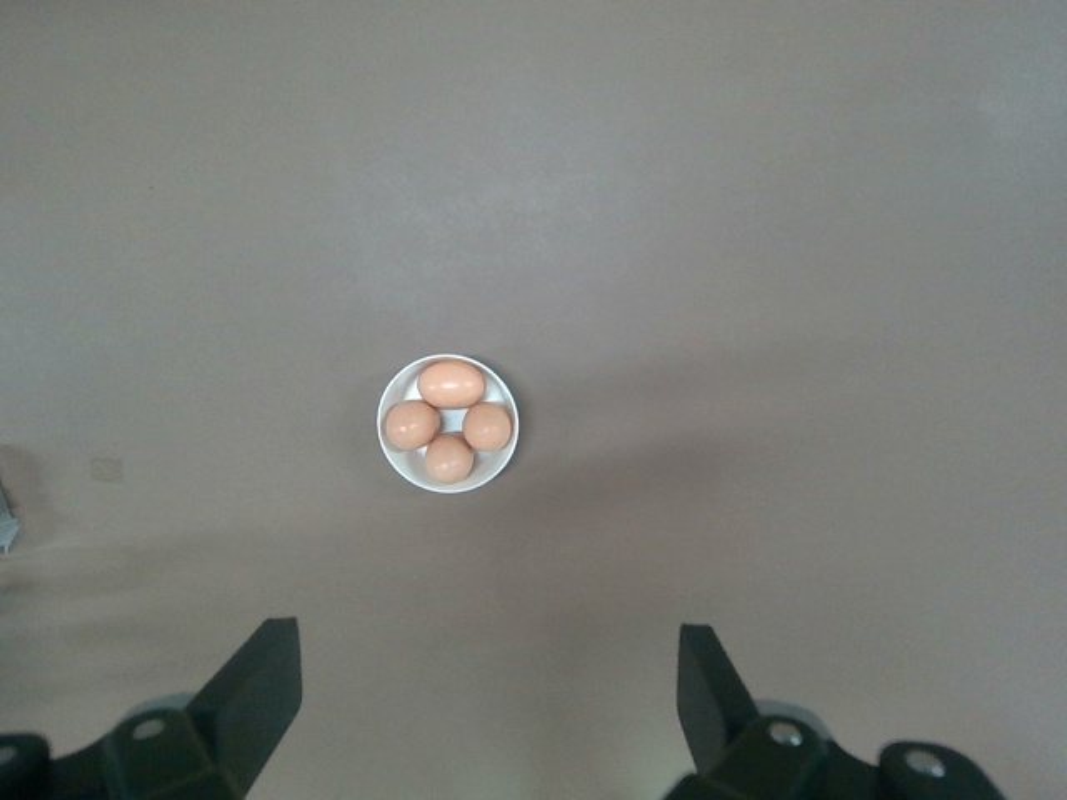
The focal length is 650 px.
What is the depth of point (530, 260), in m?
0.566
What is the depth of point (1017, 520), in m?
0.600
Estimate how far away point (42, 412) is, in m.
0.590
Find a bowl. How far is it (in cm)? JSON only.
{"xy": [409, 462], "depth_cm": 55.9}
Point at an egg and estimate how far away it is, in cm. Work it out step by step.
Pixel: (450, 384)
Edges: (417, 385), (484, 385)
Size in pixels = 484 - 417 = 67 px
Physical size ≈ 5.7 cm
Depth = focal length * physical size / size in pixels = 650 * 5.7 / 67 = 55.3 cm
